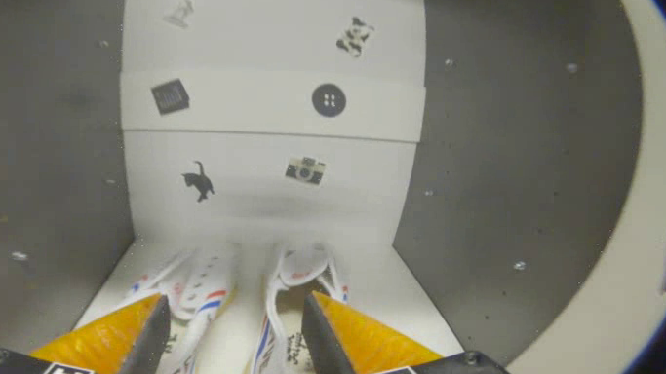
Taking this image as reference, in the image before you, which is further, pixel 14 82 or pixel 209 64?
pixel 209 64

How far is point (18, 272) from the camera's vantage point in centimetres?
11.7

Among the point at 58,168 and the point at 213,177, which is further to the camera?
the point at 213,177

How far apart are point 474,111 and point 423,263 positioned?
0.649ft

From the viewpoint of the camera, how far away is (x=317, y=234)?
15.69 inches

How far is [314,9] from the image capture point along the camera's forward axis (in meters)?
0.303

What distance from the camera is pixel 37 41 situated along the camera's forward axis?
11.8 cm

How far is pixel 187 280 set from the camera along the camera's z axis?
0.782 ft

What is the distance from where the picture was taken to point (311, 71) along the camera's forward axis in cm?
32.6

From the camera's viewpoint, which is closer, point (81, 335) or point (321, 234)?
point (81, 335)

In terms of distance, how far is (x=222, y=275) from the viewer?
255mm

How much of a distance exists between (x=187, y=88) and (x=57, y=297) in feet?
0.869

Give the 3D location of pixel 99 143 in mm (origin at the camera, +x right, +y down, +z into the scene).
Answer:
(-212, -48, 237)

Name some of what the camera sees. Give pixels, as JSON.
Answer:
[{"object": "cabinet door", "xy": [635, 290]}]

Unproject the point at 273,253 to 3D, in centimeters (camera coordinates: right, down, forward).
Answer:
(-6.9, 9.3, 37.6)

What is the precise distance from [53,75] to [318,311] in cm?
24.4

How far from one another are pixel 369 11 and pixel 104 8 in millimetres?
283

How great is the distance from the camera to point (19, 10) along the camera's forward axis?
0.089 meters
